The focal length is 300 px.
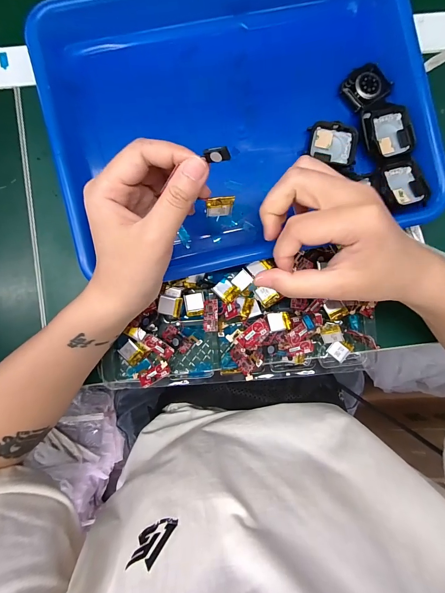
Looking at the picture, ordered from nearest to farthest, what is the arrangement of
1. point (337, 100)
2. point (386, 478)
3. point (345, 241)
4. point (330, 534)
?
point (345, 241)
point (330, 534)
point (386, 478)
point (337, 100)

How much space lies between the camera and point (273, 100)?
0.927 ft

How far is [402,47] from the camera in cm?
26.5

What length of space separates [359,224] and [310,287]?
0.165 ft

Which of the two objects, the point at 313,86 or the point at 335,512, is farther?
the point at 313,86

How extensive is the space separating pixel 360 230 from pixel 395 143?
161 mm

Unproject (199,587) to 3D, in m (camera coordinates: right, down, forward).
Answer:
(-0.014, 0.177, 0.180)

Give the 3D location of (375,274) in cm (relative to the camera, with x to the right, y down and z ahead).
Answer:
(9.8, -1.4, 19.0)

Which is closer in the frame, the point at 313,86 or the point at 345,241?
the point at 345,241

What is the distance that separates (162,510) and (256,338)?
150mm

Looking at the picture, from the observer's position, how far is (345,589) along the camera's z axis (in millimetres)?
173

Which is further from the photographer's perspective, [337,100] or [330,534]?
[337,100]

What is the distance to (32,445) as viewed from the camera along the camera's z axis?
25.8 centimetres

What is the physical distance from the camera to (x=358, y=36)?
10.99 inches

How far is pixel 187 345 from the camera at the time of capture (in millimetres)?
287

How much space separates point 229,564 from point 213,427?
141 millimetres

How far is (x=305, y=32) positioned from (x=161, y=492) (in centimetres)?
44.1

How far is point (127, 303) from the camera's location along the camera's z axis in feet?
0.65

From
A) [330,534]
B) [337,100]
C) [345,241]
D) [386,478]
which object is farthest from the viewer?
[337,100]

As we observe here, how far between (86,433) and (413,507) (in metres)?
0.83

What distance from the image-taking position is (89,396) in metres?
0.83

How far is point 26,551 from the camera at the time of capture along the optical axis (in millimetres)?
203

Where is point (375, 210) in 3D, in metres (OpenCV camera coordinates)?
(0.089, -0.050, 0.172)
